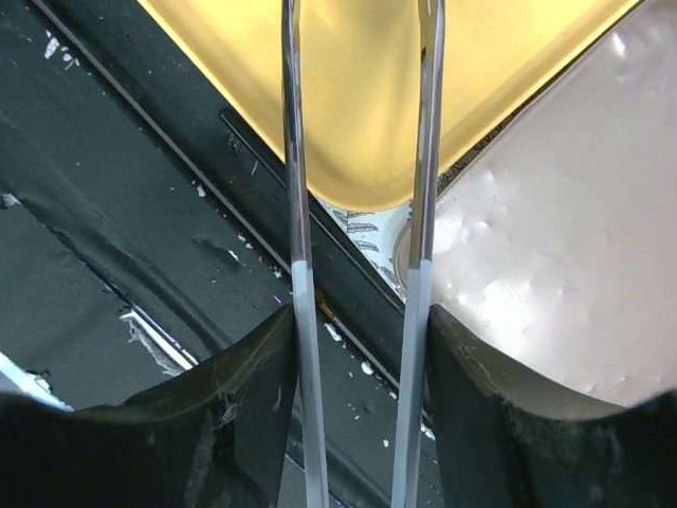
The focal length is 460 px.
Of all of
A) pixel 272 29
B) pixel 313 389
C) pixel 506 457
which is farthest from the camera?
pixel 272 29

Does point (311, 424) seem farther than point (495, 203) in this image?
No

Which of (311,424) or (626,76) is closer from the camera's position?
(311,424)

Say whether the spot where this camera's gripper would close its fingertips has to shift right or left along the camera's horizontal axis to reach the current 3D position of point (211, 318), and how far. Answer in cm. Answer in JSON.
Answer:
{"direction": "left", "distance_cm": 6.7}

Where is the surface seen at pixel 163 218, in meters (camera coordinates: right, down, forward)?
(-0.077, -0.016, 0.207)

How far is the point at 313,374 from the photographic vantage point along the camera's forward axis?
0.135 m

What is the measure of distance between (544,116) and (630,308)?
0.105m

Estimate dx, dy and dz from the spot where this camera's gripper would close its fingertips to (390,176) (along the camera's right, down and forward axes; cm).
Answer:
(1.6, -5.4, 5.2)

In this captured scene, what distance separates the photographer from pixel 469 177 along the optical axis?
204 millimetres

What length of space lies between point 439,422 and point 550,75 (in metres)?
0.150

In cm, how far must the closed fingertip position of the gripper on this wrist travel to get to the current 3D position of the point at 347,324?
7.4

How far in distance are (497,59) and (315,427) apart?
0.165 m

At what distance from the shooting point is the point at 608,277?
21.5cm

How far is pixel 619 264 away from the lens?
0.700 feet

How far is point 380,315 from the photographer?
22.1cm

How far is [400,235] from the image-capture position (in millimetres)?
209

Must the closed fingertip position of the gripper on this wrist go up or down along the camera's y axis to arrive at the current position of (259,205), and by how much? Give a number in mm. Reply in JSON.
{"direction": "up", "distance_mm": 42}

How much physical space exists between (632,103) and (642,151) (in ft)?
0.075

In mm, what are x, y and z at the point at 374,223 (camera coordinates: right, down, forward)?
(17, -14, 209)

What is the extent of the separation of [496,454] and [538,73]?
0.570 feet

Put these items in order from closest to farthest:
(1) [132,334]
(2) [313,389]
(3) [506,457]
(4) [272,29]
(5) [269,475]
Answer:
(3) [506,457]
(5) [269,475]
(2) [313,389]
(4) [272,29]
(1) [132,334]

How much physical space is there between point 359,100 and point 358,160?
25 millimetres

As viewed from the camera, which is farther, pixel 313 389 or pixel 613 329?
pixel 613 329

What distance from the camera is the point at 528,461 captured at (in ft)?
0.172

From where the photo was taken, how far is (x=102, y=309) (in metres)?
0.212

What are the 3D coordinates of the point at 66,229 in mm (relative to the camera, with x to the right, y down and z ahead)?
(-119, -11, 205)

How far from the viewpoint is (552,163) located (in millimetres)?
203
